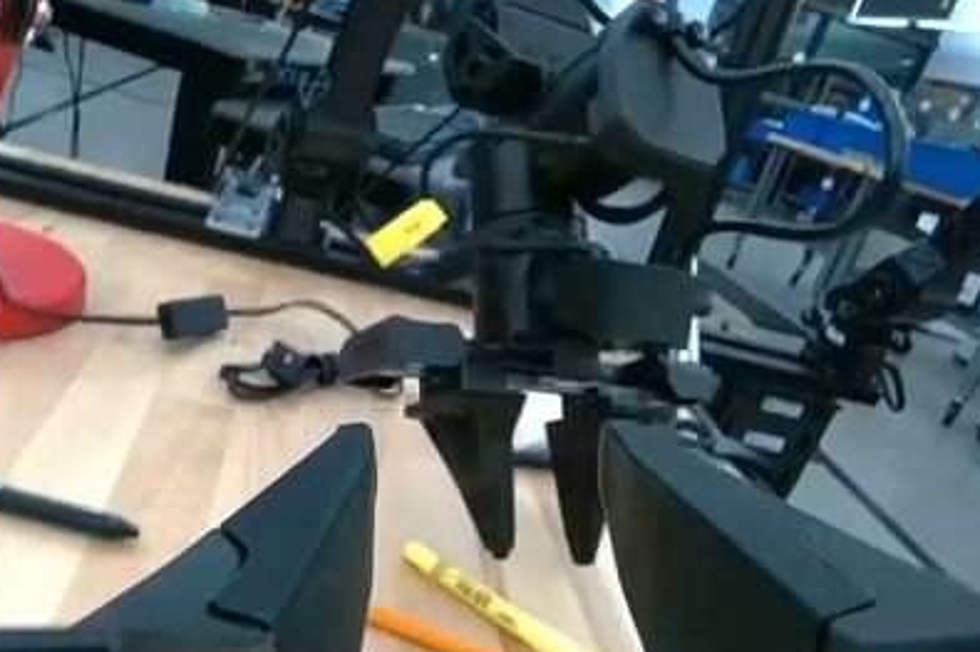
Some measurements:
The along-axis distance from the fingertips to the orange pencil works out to 19.1 centimeters.
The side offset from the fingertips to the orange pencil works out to 1.8 centimeters to the left.
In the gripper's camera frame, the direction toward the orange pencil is down.
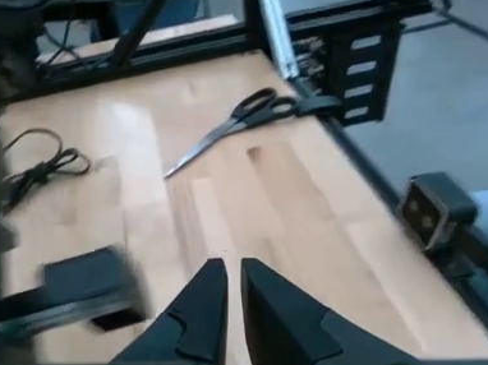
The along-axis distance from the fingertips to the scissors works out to 40.3 centimeters.
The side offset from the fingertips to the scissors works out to 7.8 centimeters to the right.
